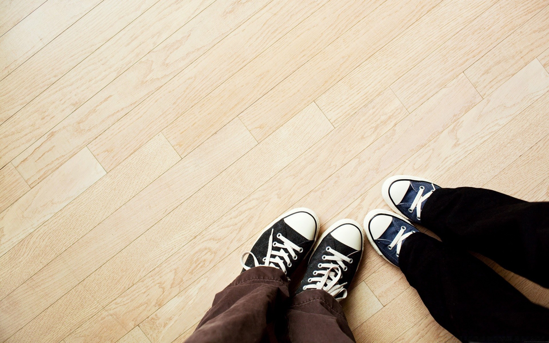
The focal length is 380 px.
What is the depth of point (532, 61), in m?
1.06
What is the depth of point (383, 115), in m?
1.07
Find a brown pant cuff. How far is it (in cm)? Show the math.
Pixel: (261, 275)
Endpoints: (227, 286), (285, 274)
Size in pixels = sqrt((285 - 227)^2 + (286 - 274)^2) = 59 px
True size: about 15.0 cm
Distance from the camera = focal length * true size / size in pixels = 380 * 15.0 / 59 = 96.6 cm
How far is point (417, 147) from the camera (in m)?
1.07
